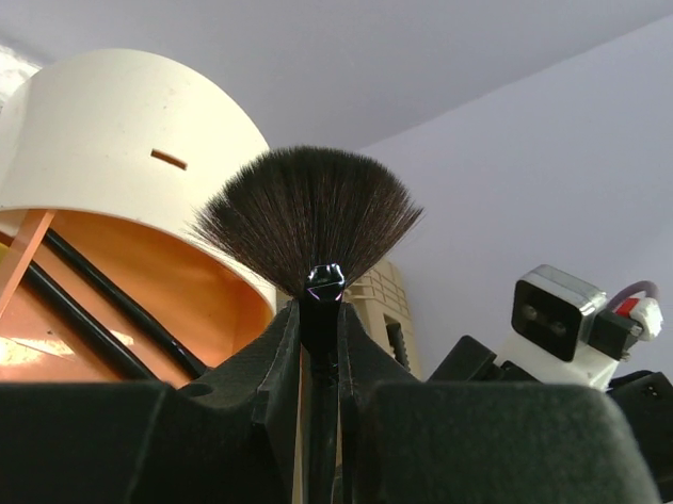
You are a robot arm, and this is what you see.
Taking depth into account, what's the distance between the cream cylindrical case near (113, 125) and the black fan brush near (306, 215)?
about 18.9cm
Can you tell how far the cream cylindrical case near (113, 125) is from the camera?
about 25.8cm
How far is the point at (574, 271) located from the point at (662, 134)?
about 25.8cm
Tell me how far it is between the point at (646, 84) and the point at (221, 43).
about 68.3cm
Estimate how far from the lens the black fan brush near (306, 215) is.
about 13.5cm
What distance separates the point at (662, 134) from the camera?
about 67.3cm
